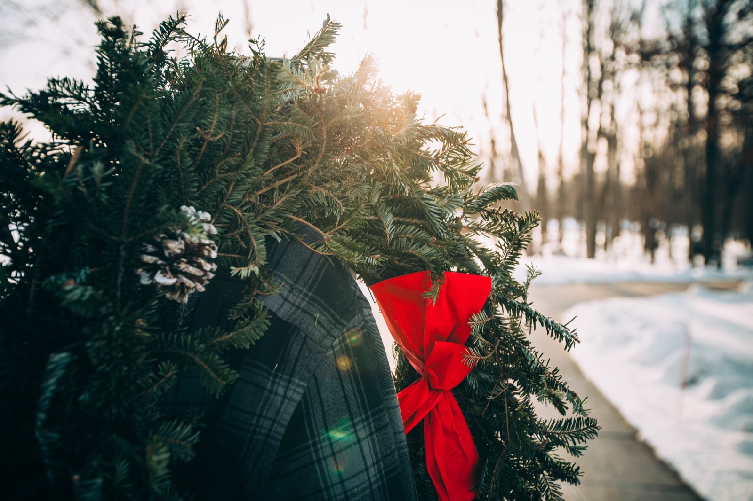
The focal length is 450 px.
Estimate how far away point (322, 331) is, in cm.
43.9
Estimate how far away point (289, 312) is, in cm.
43.4
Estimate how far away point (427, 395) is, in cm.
48.7
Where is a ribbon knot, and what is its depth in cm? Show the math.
Location: (446, 365)
Edges: (436, 389), (454, 343)
Size in pixels = sqrt((454 - 436)^2 + (389 - 343)^2) = 49 px
Real size: about 5.2 cm
Depth = focal length * real size / size in pixels = 450 * 5.2 / 49 = 47.8 cm
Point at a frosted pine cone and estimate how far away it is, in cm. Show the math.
Location: (180, 260)
Edges: (157, 290), (209, 216)
Size in pixels = sqrt((209 - 157)^2 + (290 - 216)^2) = 90 px
Real size: about 6.6 cm
Depth = focal length * real size / size in pixels = 450 * 6.6 / 90 = 33.0 cm
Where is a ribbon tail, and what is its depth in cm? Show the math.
Location: (450, 450)
Edges: (443, 392), (456, 500)
Size in pixels = sqrt((456 - 443)^2 + (500 - 392)^2) = 109 px
Real size: about 11.8 cm
Depth = focal length * real size / size in pixels = 450 * 11.8 / 109 = 48.7 cm
